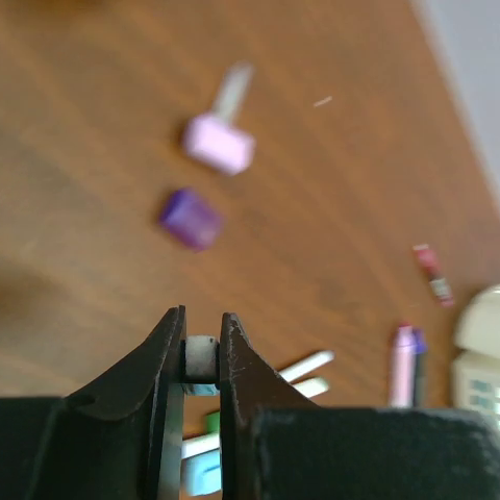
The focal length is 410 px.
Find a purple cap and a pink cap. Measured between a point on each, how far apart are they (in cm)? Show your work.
Purple cap: at (191, 218), depth ≈ 23.1 cm
Pink cap: at (218, 144), depth ≈ 23.8 cm
Offset across the image ≈ 4.7 cm
Depth offset = 23.8 − 23.1 = 0.7 cm
Straight-line distance = √(offset across the image² + depth offset²) = √(4.7² + 0.7²) = 4.8 cm
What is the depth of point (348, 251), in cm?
36.8
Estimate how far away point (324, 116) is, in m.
0.332
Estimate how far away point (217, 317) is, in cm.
26.9
